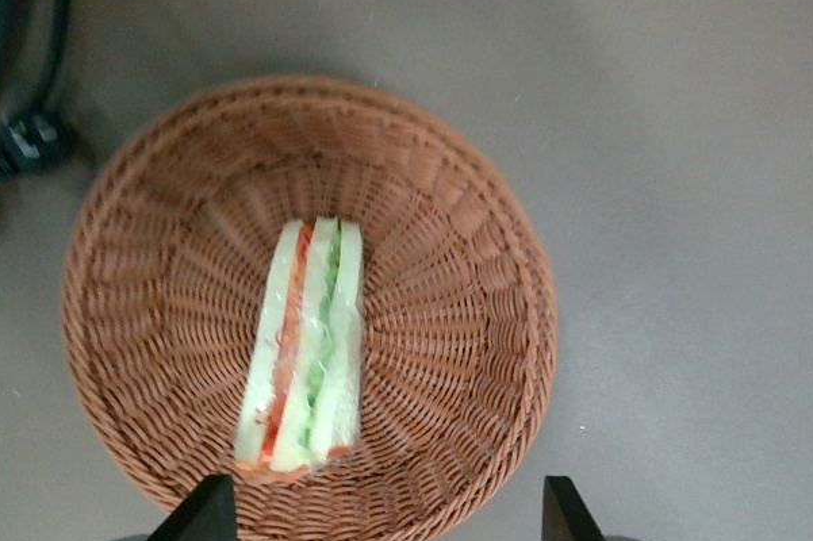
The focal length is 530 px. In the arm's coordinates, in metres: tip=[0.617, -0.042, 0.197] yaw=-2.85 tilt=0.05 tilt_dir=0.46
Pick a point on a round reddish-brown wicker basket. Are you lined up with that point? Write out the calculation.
Round reddish-brown wicker basket: at (470, 253)
Where the gripper would land: (427, 347)
Gap right in the picture ≈ 0.028 m
Gap up in the picture ≈ 0.059 m
Picture right, in the arm's axes = (cos(yaw), sin(yaw)) = (cos(-2.85), sin(-2.85)) = (-0.958, -0.287)
Picture up, in the arm's axes = (-sin(yaw), cos(yaw)) = (0.287, -0.958)
Move = gap right * picture right + gap up * picture up = 0.028 * (-0.958, -0.287) + 0.059 * (0.287, -0.958) = (-0.010, -0.065) m
New position = tip + move = (0.617, -0.042) + (-0.010, -0.065) = (0.607, -0.107) m
Distance to move = sqrt((-0.010)^2 + (-0.065)^2) = 0.066 m
Lined up (within 0.02 m)? 0.066 >= 0.02, so no
